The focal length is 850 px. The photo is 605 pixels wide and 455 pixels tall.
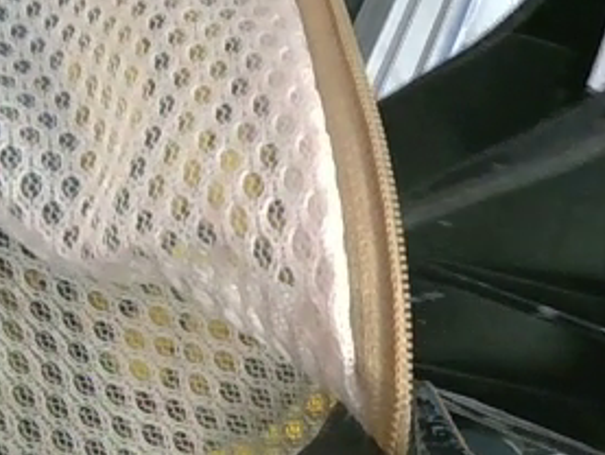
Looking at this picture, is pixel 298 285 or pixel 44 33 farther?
pixel 44 33

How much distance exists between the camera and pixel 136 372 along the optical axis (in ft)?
0.495

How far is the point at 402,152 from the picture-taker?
8.40 inches

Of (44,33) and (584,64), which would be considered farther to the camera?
(584,64)

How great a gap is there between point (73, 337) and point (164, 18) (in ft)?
0.185

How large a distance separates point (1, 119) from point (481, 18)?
45.9 cm

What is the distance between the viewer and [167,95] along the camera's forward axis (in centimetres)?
13.4

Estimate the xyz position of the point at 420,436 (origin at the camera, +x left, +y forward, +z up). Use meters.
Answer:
(-0.015, 0.107, -0.027)

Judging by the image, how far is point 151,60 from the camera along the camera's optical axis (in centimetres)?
13.7

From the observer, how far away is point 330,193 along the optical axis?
0.119 meters

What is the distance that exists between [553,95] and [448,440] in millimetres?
129

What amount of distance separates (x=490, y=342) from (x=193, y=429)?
56 millimetres

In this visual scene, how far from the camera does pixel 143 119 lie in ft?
0.446

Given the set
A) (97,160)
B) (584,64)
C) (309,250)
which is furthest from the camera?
(584,64)

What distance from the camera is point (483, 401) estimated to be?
15.5cm

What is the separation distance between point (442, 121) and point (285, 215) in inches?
4.03

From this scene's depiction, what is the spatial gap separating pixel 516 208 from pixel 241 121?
0.169 ft

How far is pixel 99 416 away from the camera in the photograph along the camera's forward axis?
15.2 centimetres

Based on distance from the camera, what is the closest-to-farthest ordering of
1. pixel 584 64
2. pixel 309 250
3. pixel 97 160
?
pixel 309 250, pixel 97 160, pixel 584 64

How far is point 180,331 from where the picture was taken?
5.84 inches

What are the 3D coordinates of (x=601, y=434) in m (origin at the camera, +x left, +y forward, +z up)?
(-0.055, 0.150, -0.038)

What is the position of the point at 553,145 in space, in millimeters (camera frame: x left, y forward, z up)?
(-42, 140, 14)

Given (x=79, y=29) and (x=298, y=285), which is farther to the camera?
(x=79, y=29)
